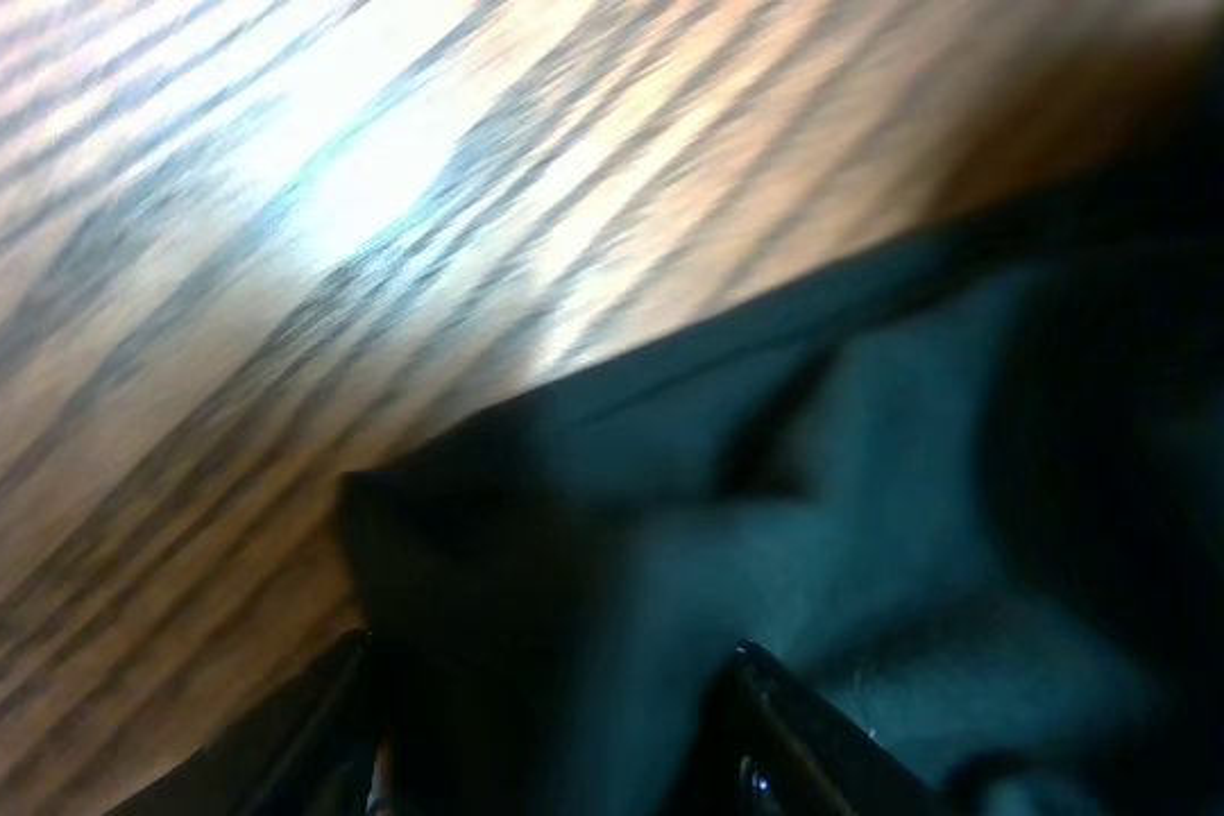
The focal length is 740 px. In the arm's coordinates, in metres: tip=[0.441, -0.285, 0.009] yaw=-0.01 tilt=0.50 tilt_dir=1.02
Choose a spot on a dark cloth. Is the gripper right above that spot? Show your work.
Dark cloth: at (848, 522)
Spot straight below the gripper: (547, 670)
Gap right in the image ≈ 0.051 m
Gap up in the image ≈ 0.016 m
Image right, in the arm's axes = (cos(yaw), sin(yaw)) = (cos(-0.01), sin(-0.01)) = (1.000, -0.010)
Image up, in the arm's axes = (-sin(yaw), cos(yaw)) = (0.010, 1.000)
Move = gap right × image right + gap up × image up = 0.051 × (1.000, -0.010) + 0.016 × (0.010, 1.000) = (0.051, 0.015) m
New position = tip + move = (0.441, -0.285) + (0.051, 0.015) = (0.492, -0.270) m
Length of the move = √(0.051² + 0.015²) = 0.053 m
Lined up (within 0.02 m)? 0.053 ≥ 0.02, so no
